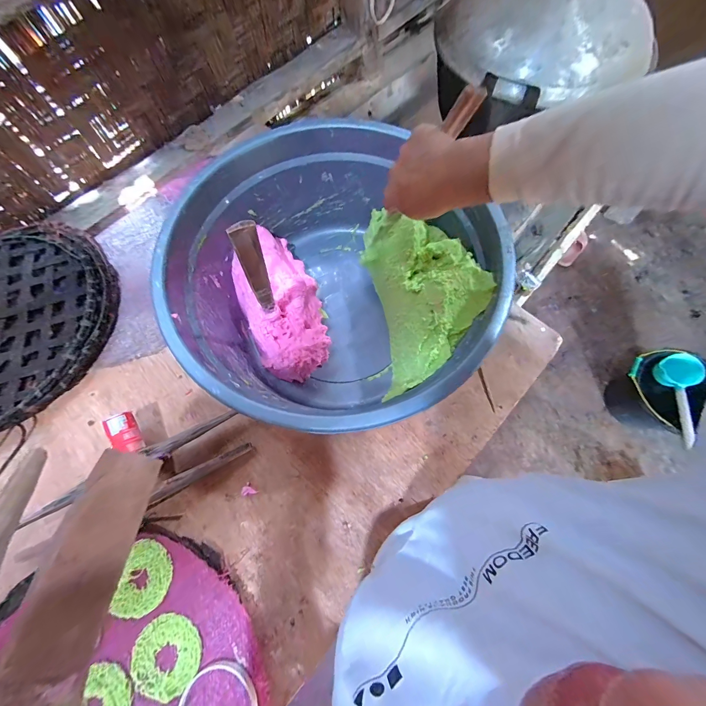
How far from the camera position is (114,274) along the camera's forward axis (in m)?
0.54

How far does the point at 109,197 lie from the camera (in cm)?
64.8

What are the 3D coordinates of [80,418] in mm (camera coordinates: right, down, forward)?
(-414, 100, 468)

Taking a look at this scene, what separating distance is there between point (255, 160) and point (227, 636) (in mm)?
607

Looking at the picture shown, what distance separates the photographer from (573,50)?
577 millimetres

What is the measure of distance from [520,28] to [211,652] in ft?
3.67

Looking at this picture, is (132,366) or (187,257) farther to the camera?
(132,366)

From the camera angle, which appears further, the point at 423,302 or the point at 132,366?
the point at 132,366

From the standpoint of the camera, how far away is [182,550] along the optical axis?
1.309 ft

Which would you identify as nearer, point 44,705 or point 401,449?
point 44,705

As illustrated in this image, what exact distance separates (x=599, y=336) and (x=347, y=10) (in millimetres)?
1591

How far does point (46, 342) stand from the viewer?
0.49 metres

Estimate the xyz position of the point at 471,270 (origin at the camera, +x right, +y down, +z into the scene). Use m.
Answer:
(0.144, -0.101, 0.373)

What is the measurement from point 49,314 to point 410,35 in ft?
4.19

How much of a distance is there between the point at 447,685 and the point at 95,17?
0.95 m

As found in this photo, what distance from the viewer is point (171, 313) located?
1.135ft

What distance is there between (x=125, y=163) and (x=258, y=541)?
79.1 cm

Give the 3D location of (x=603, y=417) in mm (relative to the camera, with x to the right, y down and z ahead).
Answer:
(1104, 287, 1355)

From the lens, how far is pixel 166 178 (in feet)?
2.18

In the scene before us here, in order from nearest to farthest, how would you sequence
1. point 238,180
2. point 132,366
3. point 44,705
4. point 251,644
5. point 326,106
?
point 44,705 → point 251,644 → point 238,180 → point 132,366 → point 326,106

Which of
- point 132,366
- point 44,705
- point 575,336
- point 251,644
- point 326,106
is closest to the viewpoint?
point 44,705

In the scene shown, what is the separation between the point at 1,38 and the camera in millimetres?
443

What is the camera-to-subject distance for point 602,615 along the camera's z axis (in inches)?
6.19
